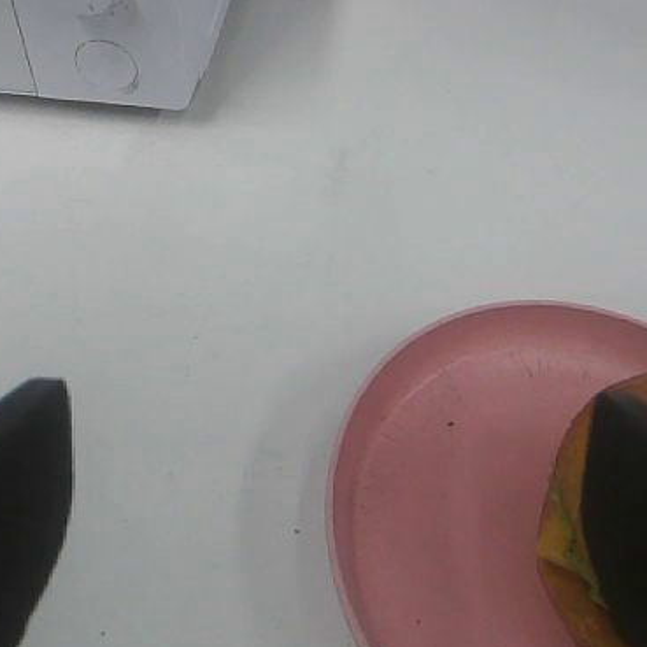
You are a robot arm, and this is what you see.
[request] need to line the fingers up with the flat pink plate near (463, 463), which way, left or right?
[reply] right
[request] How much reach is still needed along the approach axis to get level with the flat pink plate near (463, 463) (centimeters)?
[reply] 21.7
